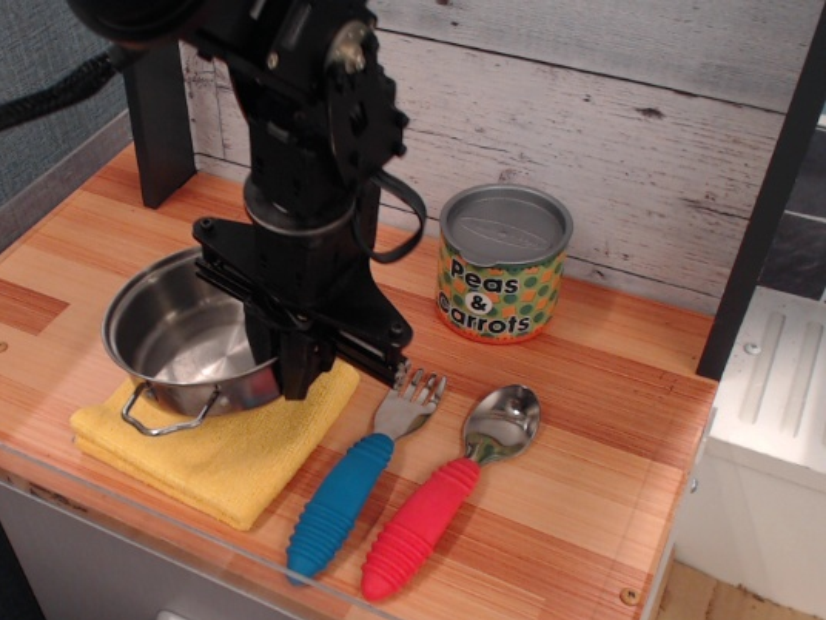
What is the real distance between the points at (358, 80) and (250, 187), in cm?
6.9
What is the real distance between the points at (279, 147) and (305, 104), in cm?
1.7
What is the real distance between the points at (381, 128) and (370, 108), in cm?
1.5
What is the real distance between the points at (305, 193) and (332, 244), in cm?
3.5
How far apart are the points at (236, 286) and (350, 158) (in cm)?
10.7
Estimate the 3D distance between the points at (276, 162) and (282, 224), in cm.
2.2
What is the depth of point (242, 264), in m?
0.371
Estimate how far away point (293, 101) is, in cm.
30.9
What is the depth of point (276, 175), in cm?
31.7
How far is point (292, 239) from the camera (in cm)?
32.5
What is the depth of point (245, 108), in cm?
31.2
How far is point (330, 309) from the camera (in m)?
0.360
